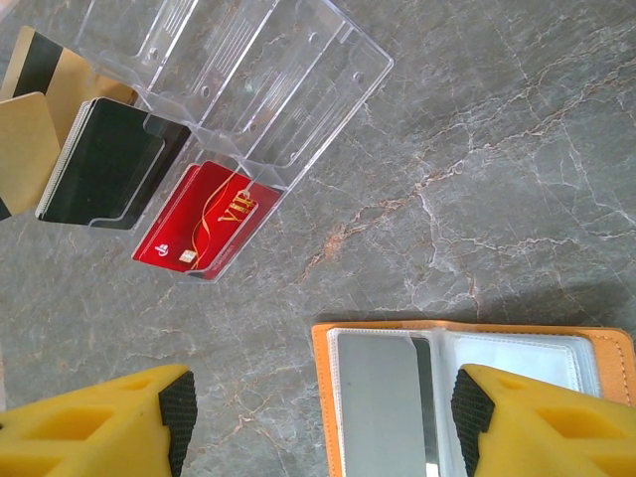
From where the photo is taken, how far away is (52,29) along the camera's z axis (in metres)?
0.418

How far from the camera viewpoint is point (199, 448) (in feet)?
1.018

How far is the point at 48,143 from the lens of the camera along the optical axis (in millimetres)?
219

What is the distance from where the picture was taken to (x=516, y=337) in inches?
6.83

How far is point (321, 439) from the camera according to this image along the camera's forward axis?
9.70 inches

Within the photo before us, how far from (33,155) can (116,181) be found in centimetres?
4.4

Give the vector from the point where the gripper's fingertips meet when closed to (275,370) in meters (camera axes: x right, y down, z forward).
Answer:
(-0.032, 0.057, 0.171)

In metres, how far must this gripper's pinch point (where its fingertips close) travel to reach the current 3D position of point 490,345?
0.117

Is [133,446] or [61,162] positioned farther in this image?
[61,162]

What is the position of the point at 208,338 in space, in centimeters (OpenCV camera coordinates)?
(-8.8, 8.0, 30.0)

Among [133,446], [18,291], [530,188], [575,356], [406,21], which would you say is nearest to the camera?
[133,446]

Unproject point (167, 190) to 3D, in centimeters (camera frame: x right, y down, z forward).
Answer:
(-10.0, -2.9, 25.2)

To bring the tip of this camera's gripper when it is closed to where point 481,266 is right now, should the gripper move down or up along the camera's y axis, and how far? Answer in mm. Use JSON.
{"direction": "up", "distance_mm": 20}

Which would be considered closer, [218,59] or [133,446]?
[133,446]

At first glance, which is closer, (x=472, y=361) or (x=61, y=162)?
(x=472, y=361)

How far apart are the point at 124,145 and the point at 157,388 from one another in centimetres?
18.8

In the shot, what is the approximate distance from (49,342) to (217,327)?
28.6 cm

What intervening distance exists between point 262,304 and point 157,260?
7.7 centimetres

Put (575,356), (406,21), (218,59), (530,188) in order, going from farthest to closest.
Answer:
(218,59)
(406,21)
(530,188)
(575,356)

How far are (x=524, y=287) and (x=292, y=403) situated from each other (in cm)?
16.3

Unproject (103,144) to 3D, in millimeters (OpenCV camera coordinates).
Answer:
(-124, -51, 218)

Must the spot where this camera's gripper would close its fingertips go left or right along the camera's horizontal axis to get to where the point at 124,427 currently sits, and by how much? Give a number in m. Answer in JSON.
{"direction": "left", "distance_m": 0.033}

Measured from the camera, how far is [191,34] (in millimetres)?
295

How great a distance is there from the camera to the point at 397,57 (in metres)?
0.212

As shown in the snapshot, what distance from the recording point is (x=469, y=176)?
194 millimetres

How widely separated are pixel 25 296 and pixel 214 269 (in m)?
0.351

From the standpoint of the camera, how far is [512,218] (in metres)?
0.184
